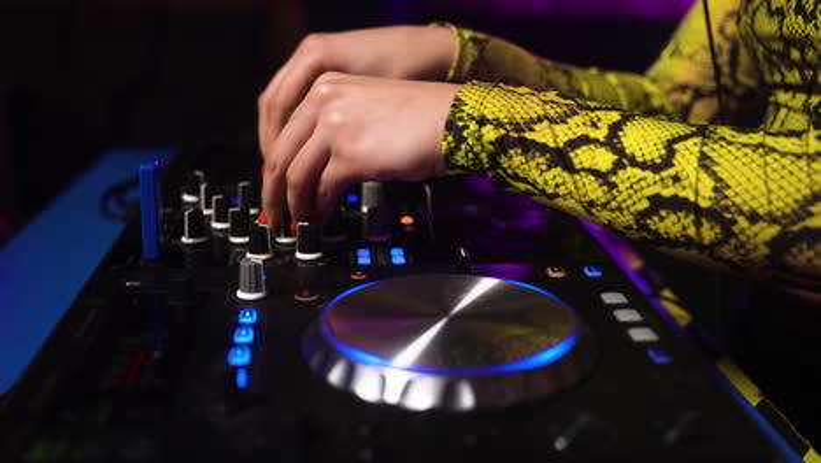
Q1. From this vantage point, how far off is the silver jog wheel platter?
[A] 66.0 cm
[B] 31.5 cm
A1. [A] 66.0 cm

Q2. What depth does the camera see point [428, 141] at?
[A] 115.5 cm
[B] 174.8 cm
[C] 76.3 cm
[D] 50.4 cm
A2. [C] 76.3 cm

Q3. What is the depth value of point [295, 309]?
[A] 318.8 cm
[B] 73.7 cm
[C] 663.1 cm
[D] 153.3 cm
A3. [B] 73.7 cm

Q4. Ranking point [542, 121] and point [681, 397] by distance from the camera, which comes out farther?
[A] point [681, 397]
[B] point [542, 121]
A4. [B] point [542, 121]

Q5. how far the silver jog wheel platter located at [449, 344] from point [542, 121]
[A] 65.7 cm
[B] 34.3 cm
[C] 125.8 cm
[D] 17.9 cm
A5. [D] 17.9 cm

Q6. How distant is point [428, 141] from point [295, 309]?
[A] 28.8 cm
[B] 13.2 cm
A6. [B] 13.2 cm

